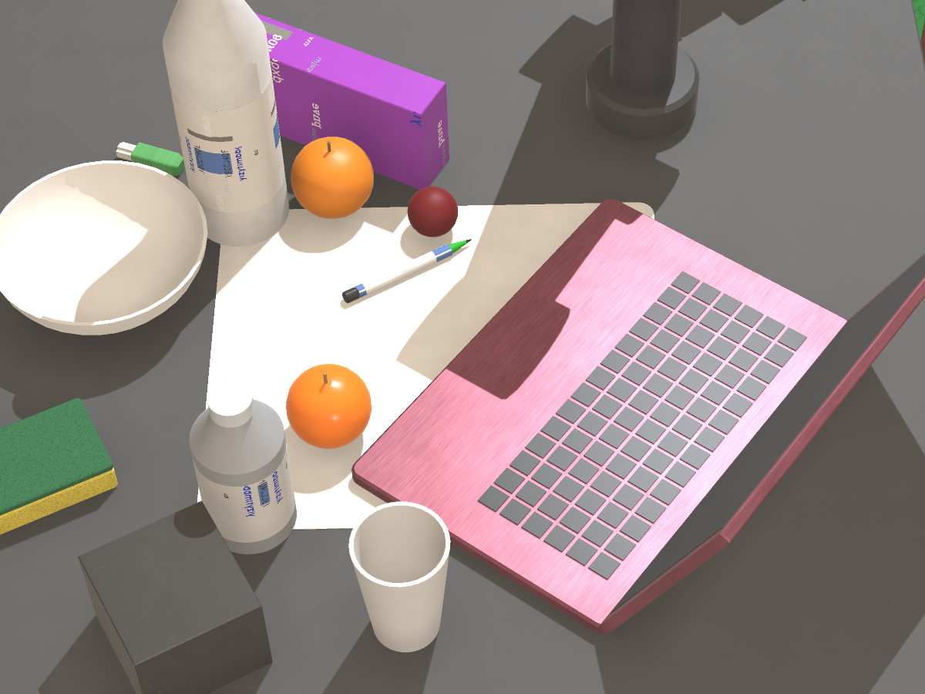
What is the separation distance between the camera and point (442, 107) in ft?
5.356

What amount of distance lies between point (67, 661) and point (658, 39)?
0.663 m

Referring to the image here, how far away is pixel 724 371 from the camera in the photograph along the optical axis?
152.7cm

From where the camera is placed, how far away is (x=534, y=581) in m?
1.419

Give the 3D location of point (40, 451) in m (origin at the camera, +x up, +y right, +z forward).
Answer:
(-0.075, -0.302, 1.479)

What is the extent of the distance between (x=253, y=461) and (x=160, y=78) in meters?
0.499

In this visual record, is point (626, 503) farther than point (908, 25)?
No

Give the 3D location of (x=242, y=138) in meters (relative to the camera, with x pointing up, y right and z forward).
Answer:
(0.155, -0.164, 1.543)

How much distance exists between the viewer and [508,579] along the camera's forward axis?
4.710ft

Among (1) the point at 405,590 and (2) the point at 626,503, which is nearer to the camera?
(1) the point at 405,590

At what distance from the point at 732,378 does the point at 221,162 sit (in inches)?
16.34

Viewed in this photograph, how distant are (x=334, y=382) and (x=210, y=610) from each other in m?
0.211

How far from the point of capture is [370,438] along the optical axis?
59.57 inches

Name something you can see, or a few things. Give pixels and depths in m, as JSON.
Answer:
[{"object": "bowl", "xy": [100, 247], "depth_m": 1.632}, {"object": "cup", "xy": [401, 557], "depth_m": 1.396}]

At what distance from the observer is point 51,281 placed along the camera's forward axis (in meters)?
1.609

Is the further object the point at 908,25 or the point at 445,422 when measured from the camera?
the point at 908,25

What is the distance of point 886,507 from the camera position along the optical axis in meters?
1.465

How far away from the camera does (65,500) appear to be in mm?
1474
